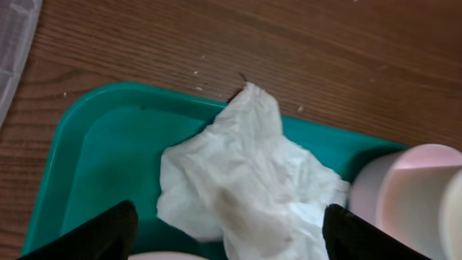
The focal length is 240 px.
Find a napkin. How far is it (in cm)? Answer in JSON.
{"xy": [245, 180], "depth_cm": 17.5}
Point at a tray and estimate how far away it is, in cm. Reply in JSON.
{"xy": [108, 159], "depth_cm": 17.8}
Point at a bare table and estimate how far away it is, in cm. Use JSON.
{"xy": [325, 50], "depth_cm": 23.4}
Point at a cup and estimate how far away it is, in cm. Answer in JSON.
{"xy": [411, 195], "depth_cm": 16.0}
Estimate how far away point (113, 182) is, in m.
0.178
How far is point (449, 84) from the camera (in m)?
0.271
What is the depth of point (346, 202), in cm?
21.8
